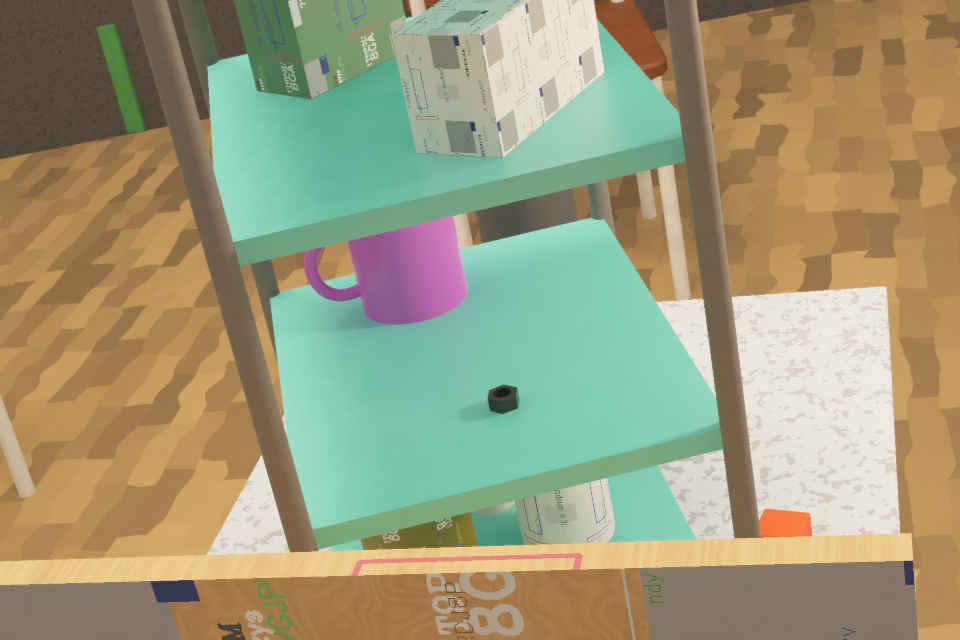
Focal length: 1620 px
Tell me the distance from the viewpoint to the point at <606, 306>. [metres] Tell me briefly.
The point at <606, 306> is at a depth of 1.2 metres.

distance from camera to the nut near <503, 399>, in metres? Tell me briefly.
The depth of the nut near <503, 399> is 1.1 metres.

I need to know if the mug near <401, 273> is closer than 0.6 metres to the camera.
no

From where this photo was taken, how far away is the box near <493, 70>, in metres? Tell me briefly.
The distance from the camera to the box near <493, 70> is 0.9 metres.

